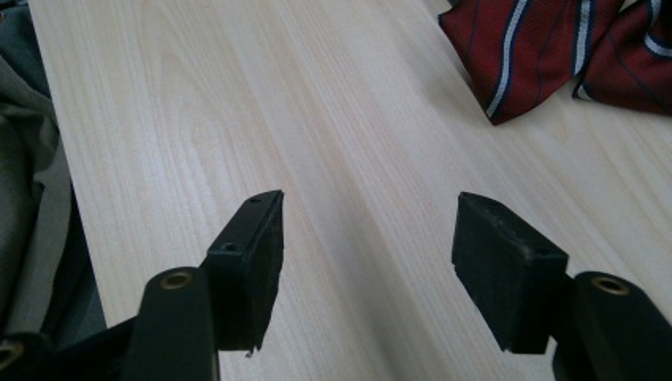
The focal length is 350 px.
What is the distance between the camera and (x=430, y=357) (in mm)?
149

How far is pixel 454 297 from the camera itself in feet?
0.510

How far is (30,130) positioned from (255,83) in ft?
0.673

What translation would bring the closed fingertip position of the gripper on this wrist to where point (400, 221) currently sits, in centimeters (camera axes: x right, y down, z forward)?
(2.2, 0.8, 5.4)

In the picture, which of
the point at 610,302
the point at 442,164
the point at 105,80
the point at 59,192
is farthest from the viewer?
the point at 59,192

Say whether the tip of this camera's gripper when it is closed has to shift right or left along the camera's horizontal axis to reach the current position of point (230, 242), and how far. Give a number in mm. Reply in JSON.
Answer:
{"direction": "left", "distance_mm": 32}

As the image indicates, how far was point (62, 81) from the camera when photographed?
0.647ft

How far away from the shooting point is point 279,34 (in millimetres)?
198

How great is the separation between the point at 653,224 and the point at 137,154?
0.845 ft

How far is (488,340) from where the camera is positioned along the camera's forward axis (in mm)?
150

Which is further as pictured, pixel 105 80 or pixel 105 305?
pixel 105 80

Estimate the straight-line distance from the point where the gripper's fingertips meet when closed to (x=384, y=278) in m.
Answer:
0.060

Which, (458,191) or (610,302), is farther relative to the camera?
(458,191)

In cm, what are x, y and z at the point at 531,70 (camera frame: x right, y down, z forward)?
(9.4, -5.7, 16.3)

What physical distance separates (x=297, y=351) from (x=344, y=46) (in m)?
0.159

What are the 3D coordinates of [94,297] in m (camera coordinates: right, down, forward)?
(-0.170, 0.075, 0.240)

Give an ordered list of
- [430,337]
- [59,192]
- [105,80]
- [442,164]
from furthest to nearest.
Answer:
[59,192], [105,80], [442,164], [430,337]

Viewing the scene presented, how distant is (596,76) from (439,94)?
73 millimetres

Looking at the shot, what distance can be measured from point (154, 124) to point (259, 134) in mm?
59

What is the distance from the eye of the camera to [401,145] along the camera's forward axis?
6.94 inches

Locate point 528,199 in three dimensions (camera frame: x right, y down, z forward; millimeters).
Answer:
(93, 4, 166)

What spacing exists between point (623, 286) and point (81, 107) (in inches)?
9.60

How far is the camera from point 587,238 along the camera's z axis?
16.0 centimetres

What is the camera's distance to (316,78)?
0.189 m

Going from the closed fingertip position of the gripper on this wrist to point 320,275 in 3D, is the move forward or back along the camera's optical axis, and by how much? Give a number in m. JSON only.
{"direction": "forward", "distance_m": 0.049}

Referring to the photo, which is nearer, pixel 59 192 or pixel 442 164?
pixel 442 164

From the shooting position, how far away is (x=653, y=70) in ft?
0.527
